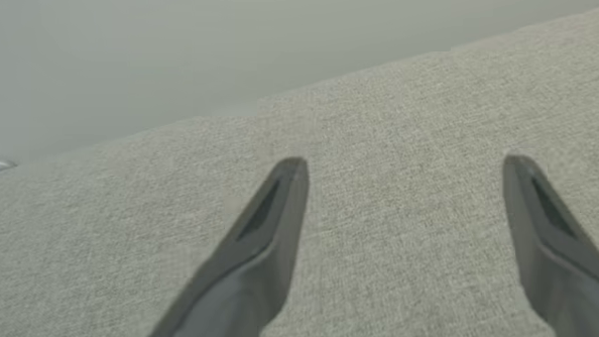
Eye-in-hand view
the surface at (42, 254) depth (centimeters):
25
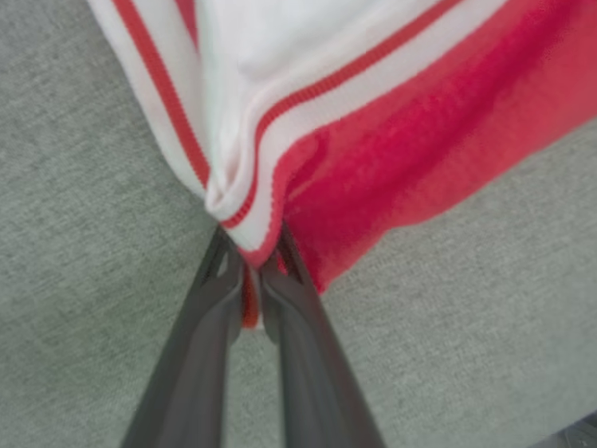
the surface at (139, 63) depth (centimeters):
8
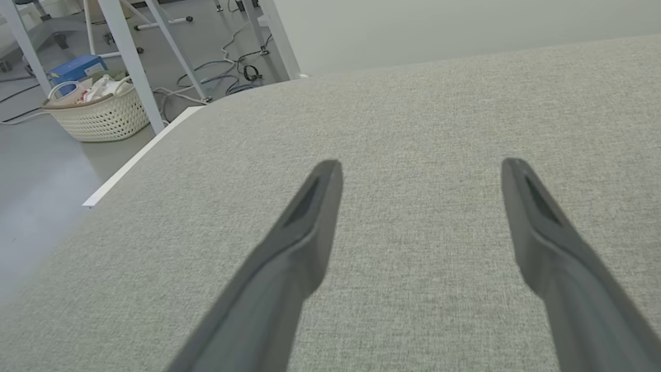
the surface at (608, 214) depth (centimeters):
21
